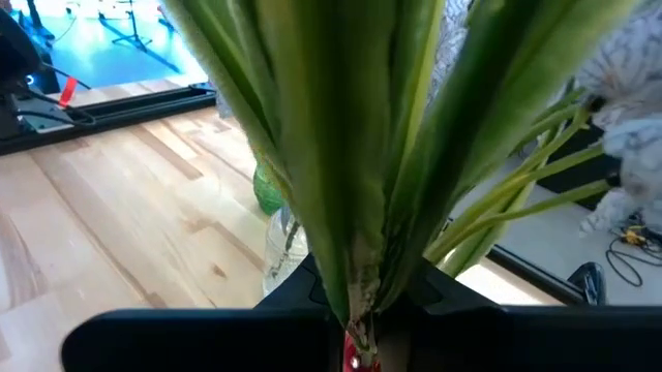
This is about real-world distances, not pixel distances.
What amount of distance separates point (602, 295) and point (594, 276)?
1.16 inches

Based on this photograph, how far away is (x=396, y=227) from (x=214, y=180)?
0.47 metres

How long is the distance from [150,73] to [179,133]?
2740 mm

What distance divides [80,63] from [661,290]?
426.7 cm

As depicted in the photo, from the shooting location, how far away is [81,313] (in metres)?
0.31

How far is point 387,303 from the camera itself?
0.247ft

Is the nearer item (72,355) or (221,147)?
(72,355)

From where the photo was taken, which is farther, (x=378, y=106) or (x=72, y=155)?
(x=72, y=155)

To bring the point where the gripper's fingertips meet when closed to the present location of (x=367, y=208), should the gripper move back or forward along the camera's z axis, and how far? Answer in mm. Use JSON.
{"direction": "back", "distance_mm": 42}

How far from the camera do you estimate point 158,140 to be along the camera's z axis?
570 mm

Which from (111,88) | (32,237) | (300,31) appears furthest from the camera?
(111,88)

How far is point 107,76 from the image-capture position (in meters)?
2.69

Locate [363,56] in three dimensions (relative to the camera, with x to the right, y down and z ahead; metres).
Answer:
(0.006, -0.021, 0.057)

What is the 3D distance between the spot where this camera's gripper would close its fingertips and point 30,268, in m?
0.40

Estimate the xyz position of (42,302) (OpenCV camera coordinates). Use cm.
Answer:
(-26.9, 11.3, 31.4)

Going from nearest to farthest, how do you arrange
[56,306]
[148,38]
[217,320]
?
[217,320] < [56,306] < [148,38]

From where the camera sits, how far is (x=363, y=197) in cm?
6.6

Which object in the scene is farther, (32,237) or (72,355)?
(32,237)

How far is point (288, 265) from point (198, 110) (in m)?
0.47

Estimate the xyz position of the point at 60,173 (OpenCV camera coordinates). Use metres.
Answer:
(-0.373, -0.013, 0.463)

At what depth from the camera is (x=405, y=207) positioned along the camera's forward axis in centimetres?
7.0

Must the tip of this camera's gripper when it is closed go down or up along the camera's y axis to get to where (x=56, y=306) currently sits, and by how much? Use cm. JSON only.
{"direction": "down", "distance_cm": 9.8}

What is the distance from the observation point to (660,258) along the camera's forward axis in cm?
196.9

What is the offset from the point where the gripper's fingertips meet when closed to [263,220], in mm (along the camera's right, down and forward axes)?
(-99, 33, 344)

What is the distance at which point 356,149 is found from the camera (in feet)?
0.20

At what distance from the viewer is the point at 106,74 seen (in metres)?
2.71
